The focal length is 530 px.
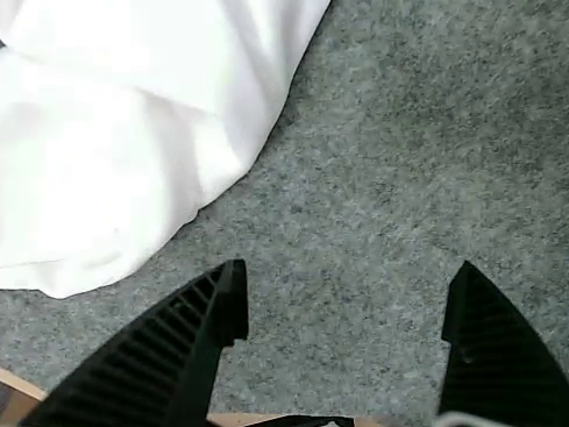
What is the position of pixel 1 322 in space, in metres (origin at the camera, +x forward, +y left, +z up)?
(0.233, 0.125, -0.048)

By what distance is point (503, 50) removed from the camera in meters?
0.181

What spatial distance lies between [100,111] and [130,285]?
82mm

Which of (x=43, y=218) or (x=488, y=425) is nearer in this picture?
(x=488, y=425)

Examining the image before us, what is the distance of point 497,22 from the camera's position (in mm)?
176

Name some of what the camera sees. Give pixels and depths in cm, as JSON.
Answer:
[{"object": "grey counter", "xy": [466, 92], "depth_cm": 18.7}]

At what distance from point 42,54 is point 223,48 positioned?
0.197 ft

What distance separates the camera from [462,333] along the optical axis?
0.105 meters

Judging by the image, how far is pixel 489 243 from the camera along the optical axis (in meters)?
0.223

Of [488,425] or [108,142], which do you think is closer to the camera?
[488,425]

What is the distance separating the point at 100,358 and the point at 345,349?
171 mm

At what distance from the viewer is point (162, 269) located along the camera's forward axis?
22.2 centimetres

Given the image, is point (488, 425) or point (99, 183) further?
point (99, 183)

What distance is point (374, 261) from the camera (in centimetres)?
22.5

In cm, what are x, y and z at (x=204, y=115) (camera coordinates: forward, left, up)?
(17.4, 2.7, 3.3)

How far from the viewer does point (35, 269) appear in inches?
8.33

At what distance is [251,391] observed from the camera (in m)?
0.262

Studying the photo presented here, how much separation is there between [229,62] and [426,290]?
5.24 inches
